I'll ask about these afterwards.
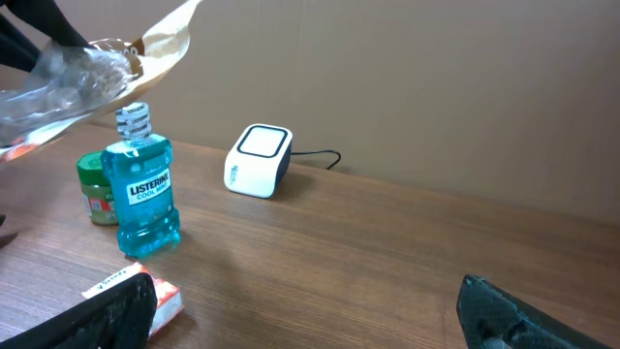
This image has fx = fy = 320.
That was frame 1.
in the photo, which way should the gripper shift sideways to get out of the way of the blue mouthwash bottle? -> Right
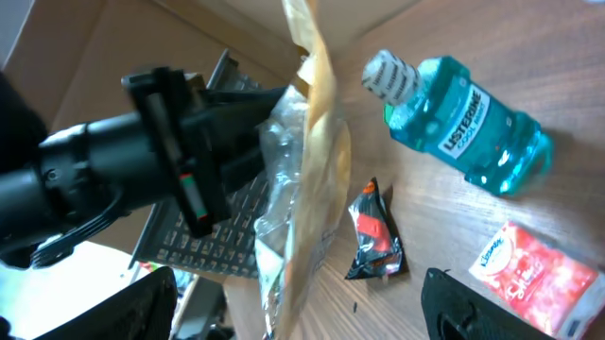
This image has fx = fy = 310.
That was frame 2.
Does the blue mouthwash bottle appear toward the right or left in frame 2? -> Right
